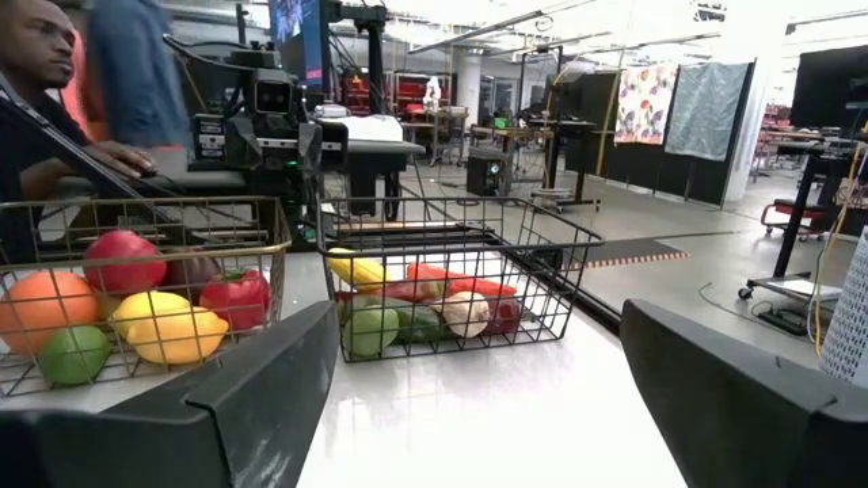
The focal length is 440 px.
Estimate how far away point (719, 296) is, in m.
2.72
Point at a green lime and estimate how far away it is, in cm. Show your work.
Position in the image: (71, 358)
Edges: (74, 327), (74, 384)
Apparent size = 384 - 327 = 57 px
Real size ≈ 4.8 cm
Depth = focal length * real size / apparent size = 440 * 4.8 / 57 = 37.1 cm
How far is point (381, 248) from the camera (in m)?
0.74
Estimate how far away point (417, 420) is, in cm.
36.1
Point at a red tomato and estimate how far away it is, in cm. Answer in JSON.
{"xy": [128, 278], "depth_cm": 41.0}
